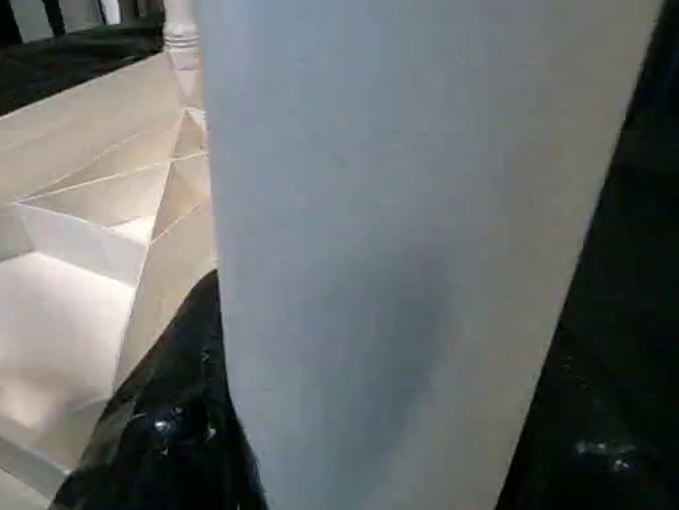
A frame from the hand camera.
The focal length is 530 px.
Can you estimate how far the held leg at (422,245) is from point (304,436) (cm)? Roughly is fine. 3 centimetres
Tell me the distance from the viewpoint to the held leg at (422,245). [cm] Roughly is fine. 5 centimetres
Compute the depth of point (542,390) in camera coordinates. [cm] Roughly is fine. 7 centimetres
